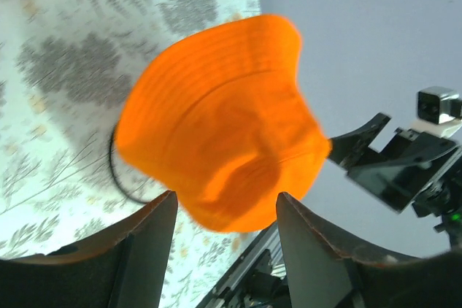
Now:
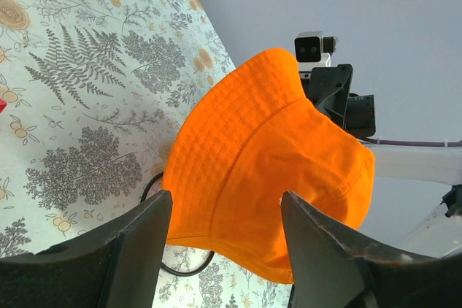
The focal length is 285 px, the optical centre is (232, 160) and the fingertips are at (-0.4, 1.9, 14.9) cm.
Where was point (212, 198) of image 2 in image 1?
[169, 125]
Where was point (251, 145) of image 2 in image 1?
[220, 91]
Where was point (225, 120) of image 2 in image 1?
[207, 62]
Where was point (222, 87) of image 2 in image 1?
[216, 32]
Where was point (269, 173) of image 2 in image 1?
[225, 120]
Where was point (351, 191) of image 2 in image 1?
[288, 162]
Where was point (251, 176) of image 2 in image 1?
[208, 118]
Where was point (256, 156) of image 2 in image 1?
[220, 102]
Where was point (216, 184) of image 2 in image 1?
[177, 114]
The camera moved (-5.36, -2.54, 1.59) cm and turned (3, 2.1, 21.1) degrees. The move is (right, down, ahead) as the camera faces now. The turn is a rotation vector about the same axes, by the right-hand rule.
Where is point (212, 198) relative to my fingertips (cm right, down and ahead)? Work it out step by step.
Match in image 1: (169, 125)
Lens distortion: small
Without the rotation = (169, 125) rotated by (-3, -2.1, -21.1) degrees = (153, 167)
Shift in x = 153 - 212 = -59 px
Pixels from centre = 153 - 232 = -79 px
Depth = (focal length · move right - pixels from centre · move ahead) / shift = (285 · (-5.36) - (-79) · 1.59) / (-59) = (-1527.6 - (-125.61)) / (-59) = -1401.99 / (-59) = 23.8 cm
Right of the camera = (x - centre x) · depth / focal length = (212 - 232) · 23.8 / 285 = -1.7 cm
Down from the camera = (y - centre y) · depth / focal length = (198 - 160) · 23.8 / 285 = 3.2 cm
Offset = (right, down, depth) - fingertips = (-1.7, 3.2, 23.8) - (-0.4, 1.9, 14.9) = (-1.3, 1.3, 8.9) cm
Between the fingers? no
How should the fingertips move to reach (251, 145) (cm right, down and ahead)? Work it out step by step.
Match in image 1: (220, 91)
Lens distortion: small
Without the rotation = (220, 91) rotated by (-3, -2.1, -21.1) degrees = (189, 117)
Shift in x = 189 - 251 = -62 px
Pixels from centre = 189 - 232 = -43 px
Depth = (focal length · move right - pixels from centre · move ahead) / shift = (285 · (-5.36) - (-43) · 1.59) / (-62) = (-1527.6 - (-68.37)) / (-62) = -1459.23 / (-62) = 23.5 cm
Right of the camera = (x - centre x) · depth / focal length = (251 - 232) · 23.5 / 285 = 1.6 cm
Down from the camera = (y - centre y) · depth / focal length = (145 - 160) · 23.5 / 285 = -1.2 cm
Offset = (right, down, depth) - fingertips = (1.6, -1.2, 23.5) - (-0.4, 1.9, 14.9) = (2.0, -3.1, 8.6) cm
Between the fingers? no
